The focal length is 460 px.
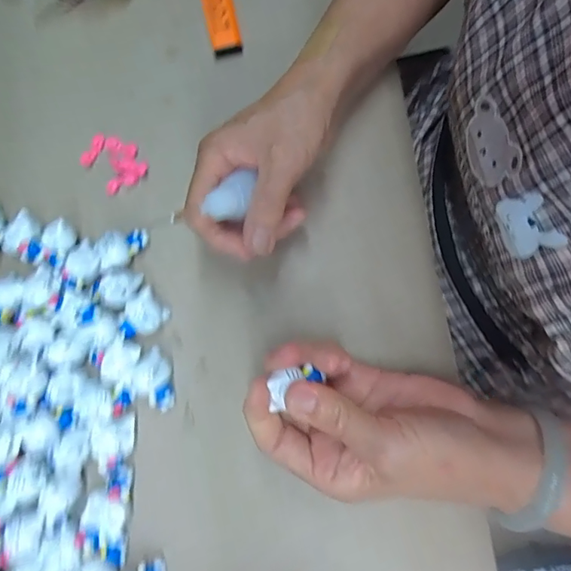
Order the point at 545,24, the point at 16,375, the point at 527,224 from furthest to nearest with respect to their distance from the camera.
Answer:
the point at 16,375 → the point at 527,224 → the point at 545,24

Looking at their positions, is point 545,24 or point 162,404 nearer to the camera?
point 545,24

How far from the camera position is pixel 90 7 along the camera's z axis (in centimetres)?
34.3

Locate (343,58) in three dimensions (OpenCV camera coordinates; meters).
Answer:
(0.037, -0.143, 0.276)

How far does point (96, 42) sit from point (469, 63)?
0.884ft

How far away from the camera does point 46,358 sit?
0.311 metres

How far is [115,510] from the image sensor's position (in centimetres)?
29.8

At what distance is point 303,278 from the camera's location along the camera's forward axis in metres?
0.327

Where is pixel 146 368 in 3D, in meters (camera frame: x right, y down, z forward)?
(-0.087, 0.050, 0.304)

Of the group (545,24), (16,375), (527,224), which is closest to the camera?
(545,24)

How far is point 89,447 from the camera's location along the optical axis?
0.308m

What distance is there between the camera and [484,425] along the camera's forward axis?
0.255 meters

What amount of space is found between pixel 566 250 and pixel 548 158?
0.048 meters

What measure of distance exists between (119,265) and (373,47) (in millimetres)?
226

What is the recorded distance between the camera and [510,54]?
229 millimetres

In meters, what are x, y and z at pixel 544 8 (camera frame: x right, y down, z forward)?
(0.128, -0.137, 0.210)

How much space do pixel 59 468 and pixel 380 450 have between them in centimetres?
19.6

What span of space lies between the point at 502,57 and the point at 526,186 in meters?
0.073

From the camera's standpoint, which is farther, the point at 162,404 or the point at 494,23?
the point at 162,404

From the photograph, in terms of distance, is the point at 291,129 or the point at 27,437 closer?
the point at 291,129

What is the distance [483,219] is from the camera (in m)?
0.278

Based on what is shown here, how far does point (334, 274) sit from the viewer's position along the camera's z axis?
12.94 inches

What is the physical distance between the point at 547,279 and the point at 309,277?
148mm
